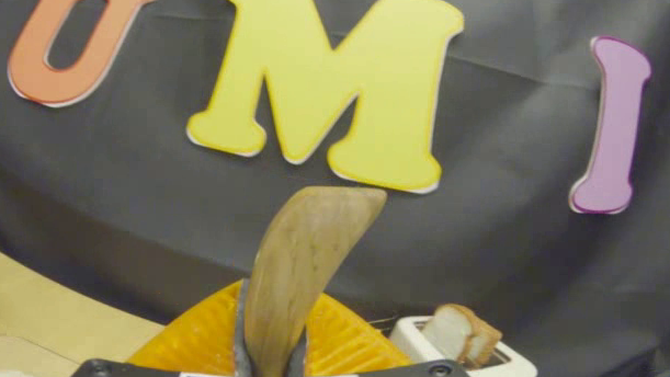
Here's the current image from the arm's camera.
Tell me the depth offset from point column 386, row 367 to point column 249, row 254. In cm, please.
=> 38.0 centimetres.
Please give distance of point column 146, row 123 from point column 131, row 273. In cm, please.
=> 26.6 centimetres.
Is point column 313, row 341 nearer the camera than point column 131, row 273, or is it the reverse?
=> Point column 313, row 341.
what is distance of point column 150, row 183 to the camera
In cm, please.
=> 46.6 centimetres.
